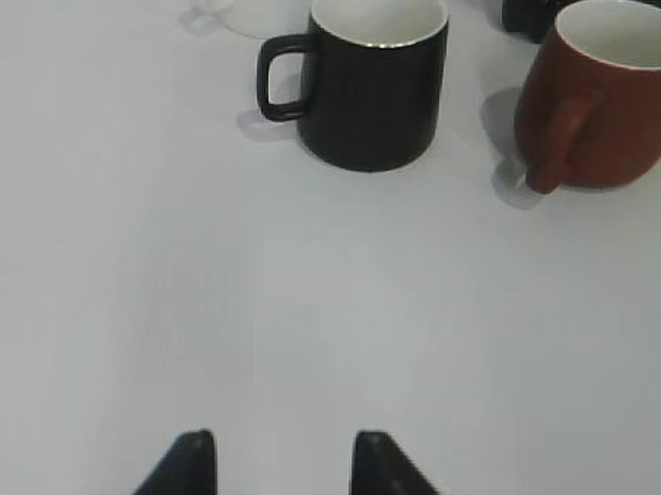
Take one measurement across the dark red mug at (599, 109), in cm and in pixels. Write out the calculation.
True span ≈ 11.5 cm
Opposite edges: (574, 185), (635, 2)
Span in the image = √((635 − 574)² + (185 − 2)²) = 193 px
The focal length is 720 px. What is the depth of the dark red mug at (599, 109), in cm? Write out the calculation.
Depth = focal length × true span / span in the image = 720 × 11.5 / 193 = 42.9 cm
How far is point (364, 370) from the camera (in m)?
0.35
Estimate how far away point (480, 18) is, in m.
0.58
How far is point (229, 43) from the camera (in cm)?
55.9
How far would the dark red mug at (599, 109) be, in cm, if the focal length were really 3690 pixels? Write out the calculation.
Depth = focal length × true span / span in the image = 3690 × 11.5 / 193 = 219.9 cm
